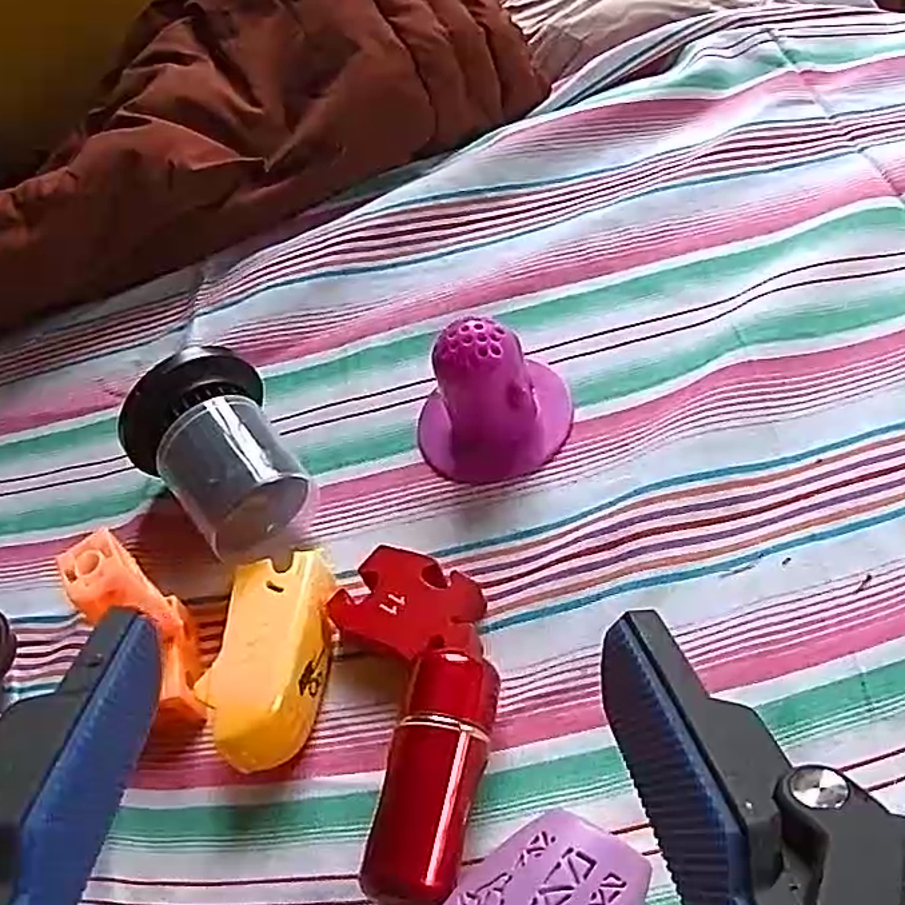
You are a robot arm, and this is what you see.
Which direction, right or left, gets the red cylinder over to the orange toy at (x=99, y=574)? Left.
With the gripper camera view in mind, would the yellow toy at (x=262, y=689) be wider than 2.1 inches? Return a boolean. False
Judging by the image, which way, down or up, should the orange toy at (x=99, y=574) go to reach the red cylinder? Down.
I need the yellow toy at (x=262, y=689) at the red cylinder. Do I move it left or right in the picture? Right.
